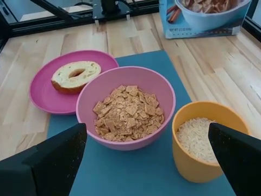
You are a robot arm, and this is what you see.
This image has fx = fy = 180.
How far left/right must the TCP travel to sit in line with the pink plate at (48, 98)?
19.1 centimeters left
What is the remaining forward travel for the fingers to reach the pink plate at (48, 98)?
25.4 centimeters
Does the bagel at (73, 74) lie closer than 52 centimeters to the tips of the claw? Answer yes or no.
yes
